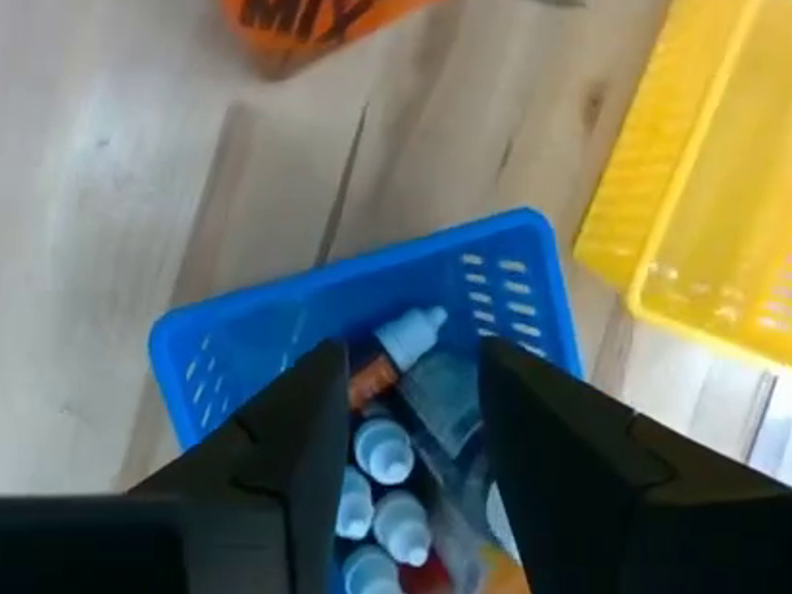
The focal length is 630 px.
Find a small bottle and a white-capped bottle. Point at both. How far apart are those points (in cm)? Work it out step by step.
Small bottle: at (356, 510), depth ≈ 19.3 cm
White-capped bottle: at (368, 571), depth ≈ 19.7 cm
Gap in the image plane ≈ 2.2 cm
Depth gap = 19.7 − 19.3 = 0.4 cm
Distance = √(gap in the image plane² + depth gap²) = √(2.2² + 0.4²) = 2.2 cm
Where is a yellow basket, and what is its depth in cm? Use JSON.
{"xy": [787, 187], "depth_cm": 25.7}
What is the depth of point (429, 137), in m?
0.223
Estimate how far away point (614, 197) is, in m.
0.221
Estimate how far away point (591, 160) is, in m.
0.240
